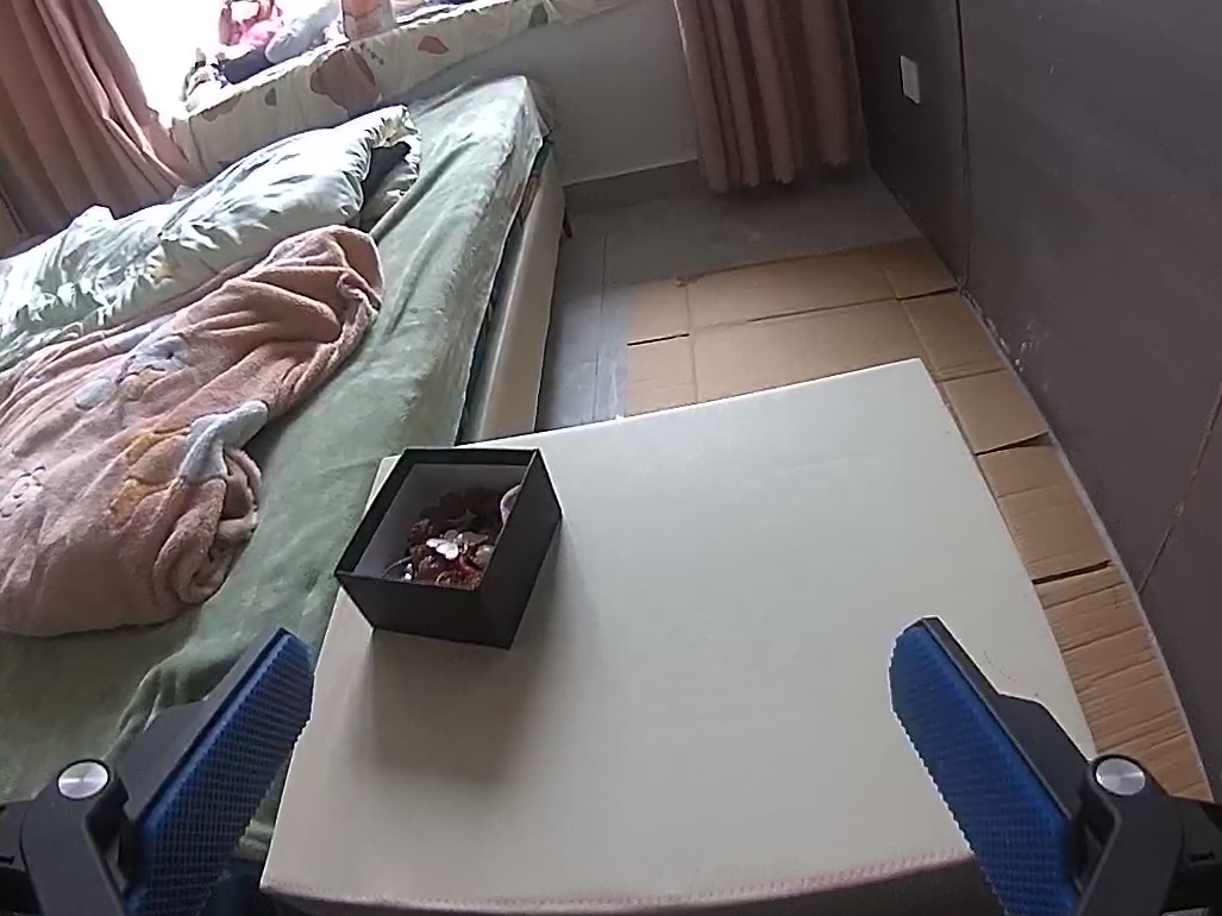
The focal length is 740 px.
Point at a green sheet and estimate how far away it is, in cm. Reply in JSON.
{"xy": [61, 700], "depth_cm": 46.1}
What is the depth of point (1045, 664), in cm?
31.6
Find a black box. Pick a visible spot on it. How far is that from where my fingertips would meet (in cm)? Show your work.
Where the fingertips would meet: pixel (607, 616), depth ~ 12.9 cm
Black box: pixel (483, 613), depth ~ 40.8 cm
Ahead = object depth - fingertip depth = 40.8 - 12.9 = 27.9 cm
Right of the fingertips ~ -6.9 cm
Down from the fingertips ~ 7.8 cm
Distance = sqrt(ahead**2 + right**2 + down**2) = sqrt(27.9**2 + (-6.9)**2 + 7.8**2) = 29.8 cm
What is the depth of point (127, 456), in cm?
56.4
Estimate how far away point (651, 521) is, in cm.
48.3
